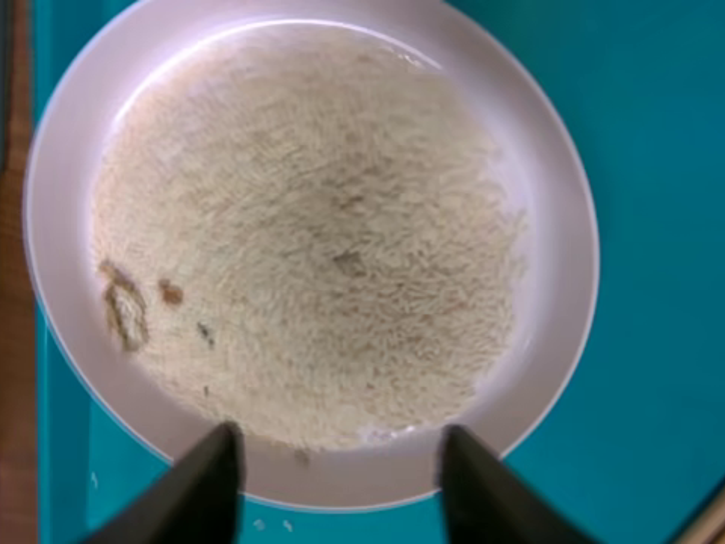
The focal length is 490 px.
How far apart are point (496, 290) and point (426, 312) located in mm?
25

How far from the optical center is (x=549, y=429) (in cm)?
19.5

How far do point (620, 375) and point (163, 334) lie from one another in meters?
0.173

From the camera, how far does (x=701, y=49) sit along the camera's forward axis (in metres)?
0.143

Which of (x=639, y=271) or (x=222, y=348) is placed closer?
(x=639, y=271)

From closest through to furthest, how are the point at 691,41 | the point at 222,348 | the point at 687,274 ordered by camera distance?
the point at 691,41
the point at 687,274
the point at 222,348

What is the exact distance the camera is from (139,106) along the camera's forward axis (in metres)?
0.156

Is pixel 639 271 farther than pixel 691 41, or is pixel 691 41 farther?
pixel 639 271

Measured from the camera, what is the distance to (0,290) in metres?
0.200

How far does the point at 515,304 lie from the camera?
6.61 inches

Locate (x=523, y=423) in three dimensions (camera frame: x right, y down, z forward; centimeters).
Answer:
(5.5, 5.2, 17.1)

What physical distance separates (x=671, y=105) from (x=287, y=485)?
19.1 centimetres

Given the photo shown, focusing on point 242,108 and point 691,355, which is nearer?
point 242,108

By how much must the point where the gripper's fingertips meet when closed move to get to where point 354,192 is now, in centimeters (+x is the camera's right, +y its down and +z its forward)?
(0.2, -6.0, 6.6)

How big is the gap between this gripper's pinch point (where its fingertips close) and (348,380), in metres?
0.093

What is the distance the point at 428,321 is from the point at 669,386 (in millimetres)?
92

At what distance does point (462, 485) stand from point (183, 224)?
0.134 metres

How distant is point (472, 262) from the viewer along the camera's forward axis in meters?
0.166

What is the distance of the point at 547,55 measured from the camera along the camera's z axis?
0.485 feet

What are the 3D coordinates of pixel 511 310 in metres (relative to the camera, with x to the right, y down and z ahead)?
(0.050, 0.013, 0.169)

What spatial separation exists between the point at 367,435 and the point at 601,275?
106 millimetres

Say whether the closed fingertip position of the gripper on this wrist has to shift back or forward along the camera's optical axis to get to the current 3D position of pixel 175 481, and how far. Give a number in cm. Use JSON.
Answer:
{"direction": "back", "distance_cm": 2.7}

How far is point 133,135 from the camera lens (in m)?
0.160

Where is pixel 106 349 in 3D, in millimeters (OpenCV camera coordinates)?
(-100, 30, 186)

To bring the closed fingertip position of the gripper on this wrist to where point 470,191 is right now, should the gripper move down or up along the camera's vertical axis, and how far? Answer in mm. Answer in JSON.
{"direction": "up", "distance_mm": 60}

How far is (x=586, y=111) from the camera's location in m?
0.152

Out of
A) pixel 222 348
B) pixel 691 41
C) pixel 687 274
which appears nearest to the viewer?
pixel 691 41
